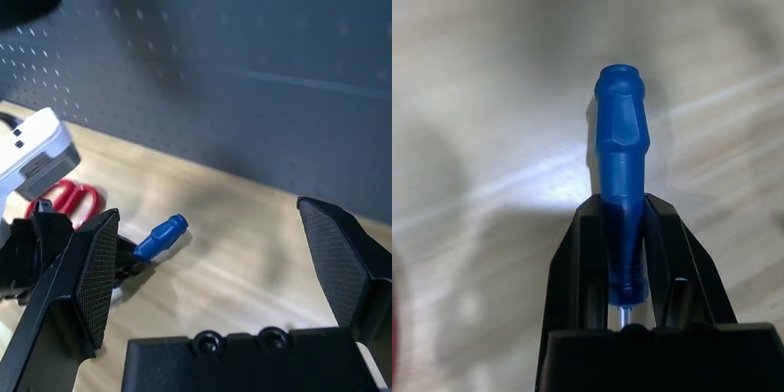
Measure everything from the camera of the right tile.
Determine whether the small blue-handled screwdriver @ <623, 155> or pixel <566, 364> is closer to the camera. pixel <566, 364>
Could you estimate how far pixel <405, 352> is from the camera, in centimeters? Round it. 14 centimeters
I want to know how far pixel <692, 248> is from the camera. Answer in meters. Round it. 0.09 meters
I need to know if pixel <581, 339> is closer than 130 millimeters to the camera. yep
